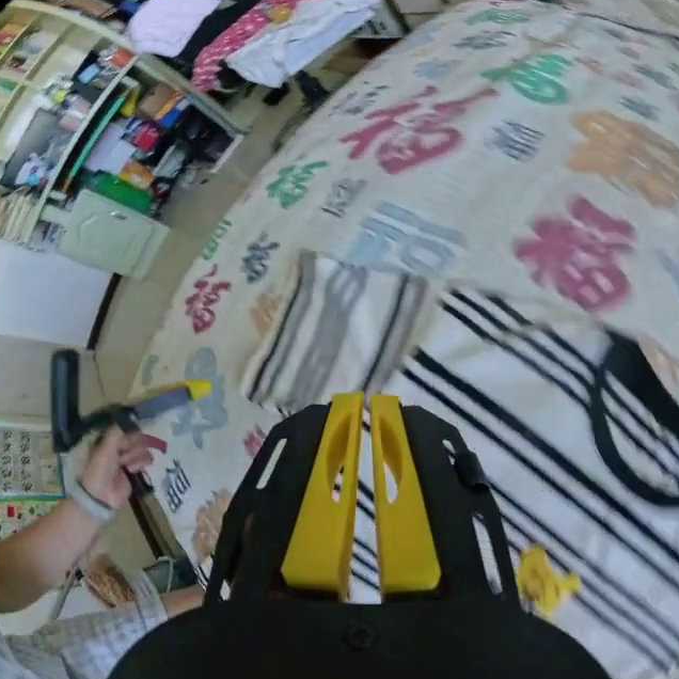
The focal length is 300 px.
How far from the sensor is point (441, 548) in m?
0.054

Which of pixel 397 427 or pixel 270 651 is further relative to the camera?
pixel 397 427

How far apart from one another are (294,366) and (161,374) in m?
0.350

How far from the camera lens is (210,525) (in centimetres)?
38.8

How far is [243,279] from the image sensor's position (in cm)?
48.8

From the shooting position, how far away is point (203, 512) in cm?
40.3

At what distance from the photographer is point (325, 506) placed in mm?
67

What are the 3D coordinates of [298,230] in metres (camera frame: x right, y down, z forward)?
(-0.064, -0.170, 0.456)

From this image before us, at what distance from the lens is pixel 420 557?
5.2 centimetres

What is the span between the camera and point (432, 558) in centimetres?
5.2

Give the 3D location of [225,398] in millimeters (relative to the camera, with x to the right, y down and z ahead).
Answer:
(-176, 86, 439)

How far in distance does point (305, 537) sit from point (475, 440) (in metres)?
0.224

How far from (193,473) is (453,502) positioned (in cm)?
49.8

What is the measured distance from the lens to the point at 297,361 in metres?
0.385

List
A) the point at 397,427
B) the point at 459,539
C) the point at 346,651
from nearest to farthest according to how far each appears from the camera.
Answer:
the point at 346,651 < the point at 459,539 < the point at 397,427

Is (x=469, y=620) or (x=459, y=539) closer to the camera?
(x=469, y=620)

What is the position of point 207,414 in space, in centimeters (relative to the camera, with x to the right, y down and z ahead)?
(-21.6, 11.4, 45.2)

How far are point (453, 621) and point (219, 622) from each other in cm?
4.4

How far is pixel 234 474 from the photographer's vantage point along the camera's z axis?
395 mm

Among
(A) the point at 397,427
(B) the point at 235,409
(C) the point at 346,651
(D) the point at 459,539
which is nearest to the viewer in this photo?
(C) the point at 346,651

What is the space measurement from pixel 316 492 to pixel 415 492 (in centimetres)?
2.6

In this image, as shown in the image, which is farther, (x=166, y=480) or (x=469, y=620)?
(x=166, y=480)

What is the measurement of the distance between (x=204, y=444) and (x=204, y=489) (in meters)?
0.073
